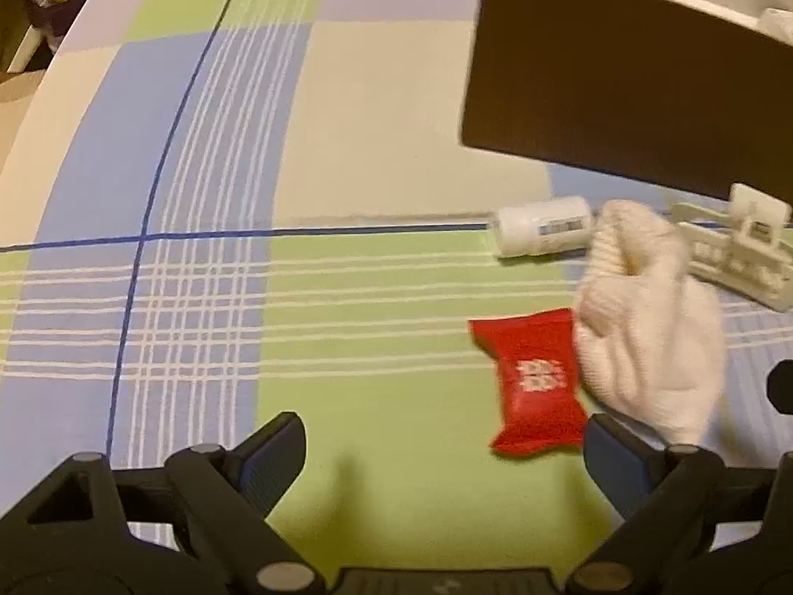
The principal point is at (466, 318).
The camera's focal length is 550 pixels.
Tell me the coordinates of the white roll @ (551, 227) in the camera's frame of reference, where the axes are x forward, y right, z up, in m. (0.254, 0.050, 0.030)
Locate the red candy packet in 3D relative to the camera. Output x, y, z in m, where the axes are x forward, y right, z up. (0.220, 0.036, -0.027)
